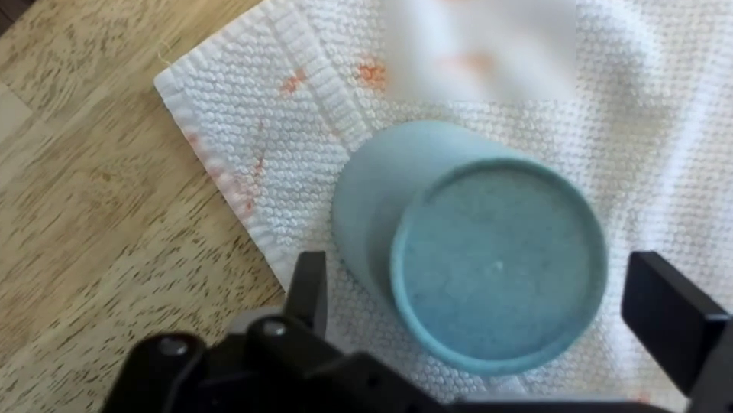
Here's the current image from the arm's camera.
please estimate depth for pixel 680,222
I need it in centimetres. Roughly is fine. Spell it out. twenty-six centimetres
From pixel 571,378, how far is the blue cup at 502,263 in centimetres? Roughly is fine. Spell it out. sixteen centimetres
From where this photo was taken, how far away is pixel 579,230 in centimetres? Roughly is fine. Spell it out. thirteen centimetres
